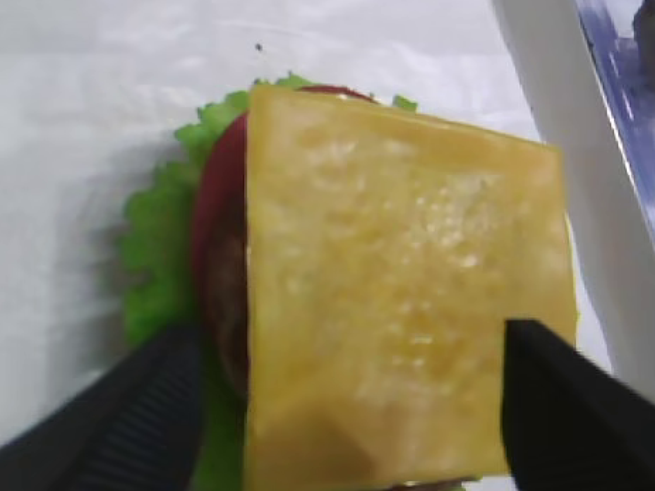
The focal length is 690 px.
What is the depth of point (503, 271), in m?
0.168
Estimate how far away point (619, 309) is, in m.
0.250
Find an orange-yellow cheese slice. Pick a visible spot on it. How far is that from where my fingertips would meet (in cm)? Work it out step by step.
Where the fingertips would meet: pixel (354, 369), depth: about 12.1 cm
Orange-yellow cheese slice: pixel (408, 232), depth: about 15.7 cm
Ahead = object depth - fingertip depth = 15.7 - 12.1 = 3.6 cm
Right of the fingertips: about 1.3 cm
Down from the fingertips: about -2.3 cm
Distance = sqrt(ahead^2 + right^2 + down^2) = sqrt(3.6^2 + 1.3^2 + (-2.3)^2) = 4.5 cm
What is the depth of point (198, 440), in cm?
11.7
